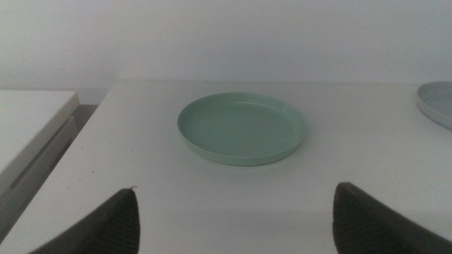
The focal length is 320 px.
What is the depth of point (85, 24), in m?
0.575
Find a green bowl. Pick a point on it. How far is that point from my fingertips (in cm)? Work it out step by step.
Where the fingertips would meet: at (236, 210), depth ~ 11.9 cm
Green bowl: at (241, 128), depth ~ 47.8 cm
Forward = object depth - fingertip depth = 47.8 - 11.9 = 35.9 cm
Right of the fingertips ~ 2.1 cm
Down from the fingertips ~ -2.9 cm
Straight-line distance = sqrt(forward**2 + right**2 + down**2) = sqrt(35.9**2 + 2.1**2 + (-2.9)**2) = 36.1 cm
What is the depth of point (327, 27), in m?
0.588
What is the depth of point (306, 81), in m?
0.645
